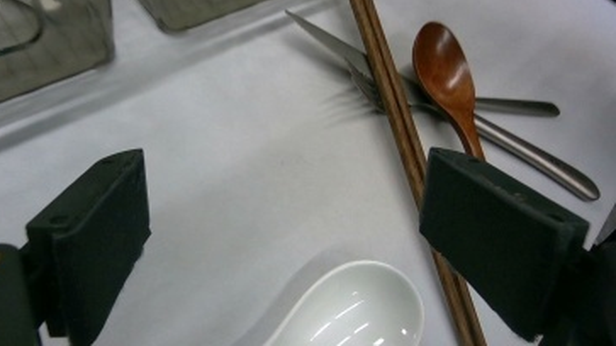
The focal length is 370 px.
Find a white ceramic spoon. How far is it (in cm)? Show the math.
Location: (360, 307)
Endpoints: (297, 303), (421, 303)
Size in pixels = 421 - 297 = 124 px
True size ≈ 5.2 cm
Distance from the camera = focal length · true size / size in pixels = 370 · 5.2 / 124 = 15.5 cm
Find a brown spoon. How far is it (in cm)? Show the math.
Location: (442, 70)
Endpoints: (422, 29), (481, 146)
Size in pixels = √((481 - 422)² + (146 - 29)²) = 131 px
True size ≈ 8.2 cm
Distance from the camera = focal length · true size / size in pixels = 370 · 8.2 / 131 = 23.2 cm
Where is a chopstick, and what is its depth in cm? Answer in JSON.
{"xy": [457, 294], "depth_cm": 17.3}
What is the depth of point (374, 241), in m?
0.184
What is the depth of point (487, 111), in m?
0.256
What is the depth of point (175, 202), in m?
0.168
